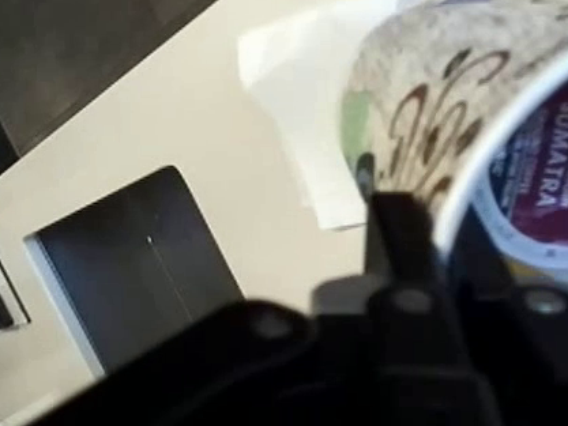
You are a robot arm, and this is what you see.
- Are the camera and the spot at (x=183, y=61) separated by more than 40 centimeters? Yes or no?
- Yes
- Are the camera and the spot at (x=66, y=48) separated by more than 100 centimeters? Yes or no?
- Yes
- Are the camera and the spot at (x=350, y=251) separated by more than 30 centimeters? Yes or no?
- Yes
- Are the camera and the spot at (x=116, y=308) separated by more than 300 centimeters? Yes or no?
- No
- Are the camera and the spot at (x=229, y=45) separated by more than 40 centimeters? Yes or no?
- Yes
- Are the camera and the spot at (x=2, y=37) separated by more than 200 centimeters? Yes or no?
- Yes
